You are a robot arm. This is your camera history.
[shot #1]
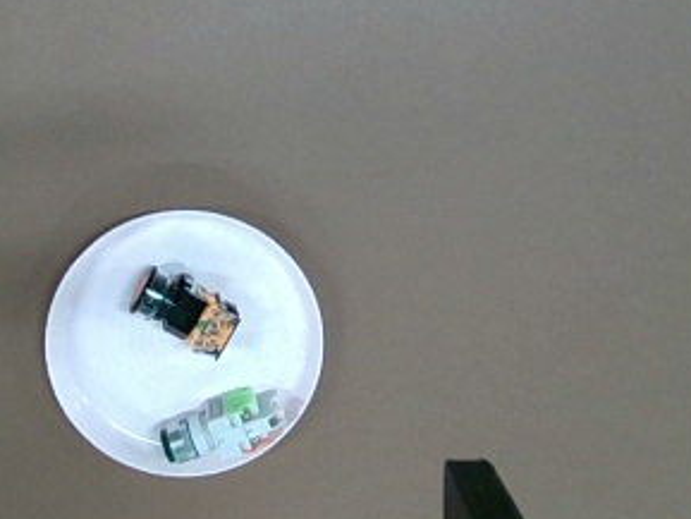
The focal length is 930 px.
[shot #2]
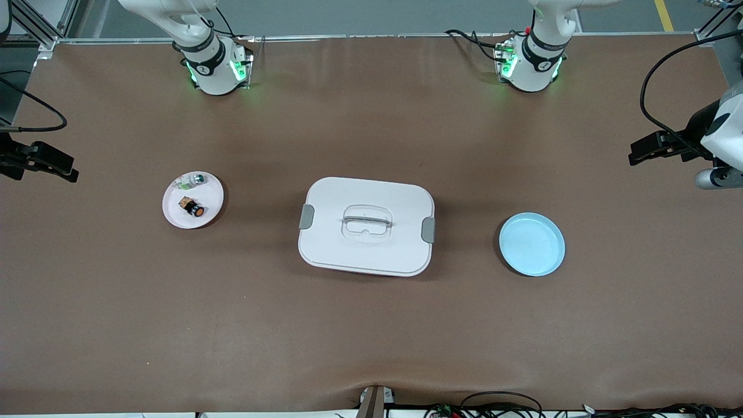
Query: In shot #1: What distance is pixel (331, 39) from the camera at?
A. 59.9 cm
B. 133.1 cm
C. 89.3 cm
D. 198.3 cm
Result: A. 59.9 cm
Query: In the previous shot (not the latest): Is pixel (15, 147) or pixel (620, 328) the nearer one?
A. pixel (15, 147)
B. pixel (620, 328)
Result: A. pixel (15, 147)
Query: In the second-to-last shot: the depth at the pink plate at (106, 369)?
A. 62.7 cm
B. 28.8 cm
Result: A. 62.7 cm
